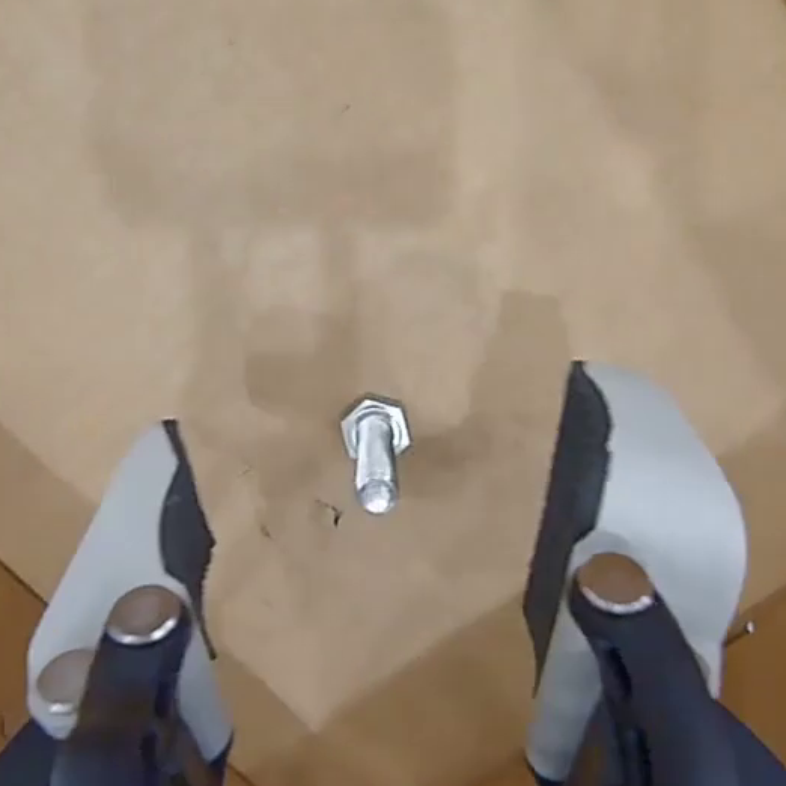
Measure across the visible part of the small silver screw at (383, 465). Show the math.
Real size ≈ 2.4 cm
Endpoints: (367, 396), (393, 506)
Apparent size = √((393 - 367)² + (506 - 396)²) = 113 px
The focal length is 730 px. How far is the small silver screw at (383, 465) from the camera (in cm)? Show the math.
Depth = focal length × real size / apparent size = 730 × 2.4 / 113 = 15.5 cm
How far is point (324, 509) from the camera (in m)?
0.165
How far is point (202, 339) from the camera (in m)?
0.152
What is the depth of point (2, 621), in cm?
15.7
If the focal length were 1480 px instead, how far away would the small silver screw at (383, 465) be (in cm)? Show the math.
Depth = focal length × real size / apparent size = 1480 × 2.4 / 113 = 31.4 cm
